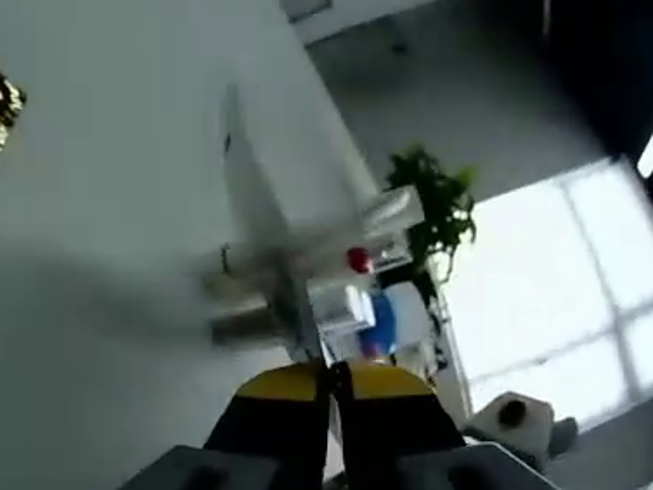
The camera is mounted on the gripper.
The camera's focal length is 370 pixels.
the spot at pixel <456, 269> / the spot at pixel <487, 25> distance (feet): 8
the spot at pixel <551, 103> camera range (feet): 8
the spot at pixel <456, 269>/the spot at pixel <258, 28> farther from lens: spot at pixel <456, 269>
farther target (the spot at pixel <541, 167>, the spot at pixel <413, 167>): spot at pixel <541, 167>
the spot at pixel <487, 25> depth estimate (feet): 9
the spot at pixel <258, 28> to the spot at pixel <551, 103> straight line (feet): 9
